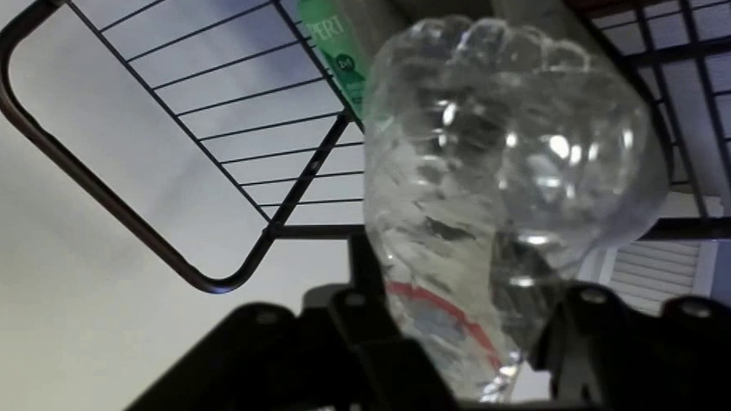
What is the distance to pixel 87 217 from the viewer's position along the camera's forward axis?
0.777m

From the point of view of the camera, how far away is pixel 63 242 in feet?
2.475

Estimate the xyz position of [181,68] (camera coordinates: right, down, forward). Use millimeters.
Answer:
(-283, -210, 899)

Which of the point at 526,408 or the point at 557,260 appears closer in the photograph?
the point at 526,408

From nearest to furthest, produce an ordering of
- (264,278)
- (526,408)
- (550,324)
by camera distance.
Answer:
(526,408)
(550,324)
(264,278)

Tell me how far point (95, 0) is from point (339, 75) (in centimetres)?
58.8

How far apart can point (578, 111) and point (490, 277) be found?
4.3 centimetres

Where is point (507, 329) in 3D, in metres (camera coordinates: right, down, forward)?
(0.034, 0.030, 0.146)

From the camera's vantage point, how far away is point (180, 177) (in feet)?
2.871

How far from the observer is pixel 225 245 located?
939 mm

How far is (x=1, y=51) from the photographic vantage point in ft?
1.407

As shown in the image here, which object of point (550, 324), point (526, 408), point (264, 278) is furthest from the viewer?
point (264, 278)

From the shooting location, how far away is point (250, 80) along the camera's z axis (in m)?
0.979

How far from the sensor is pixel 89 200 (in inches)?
30.66

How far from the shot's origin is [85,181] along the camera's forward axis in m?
0.475

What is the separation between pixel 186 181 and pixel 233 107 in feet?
0.508

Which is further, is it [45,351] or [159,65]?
[159,65]

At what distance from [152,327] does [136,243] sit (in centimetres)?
12.6

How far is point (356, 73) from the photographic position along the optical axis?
1.124ft

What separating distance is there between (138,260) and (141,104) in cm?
22.2

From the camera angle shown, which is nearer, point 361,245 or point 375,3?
point 361,245

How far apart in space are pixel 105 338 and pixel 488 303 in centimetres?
77.6

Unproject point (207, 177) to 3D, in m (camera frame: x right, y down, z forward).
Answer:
(-0.245, -0.043, 0.909)
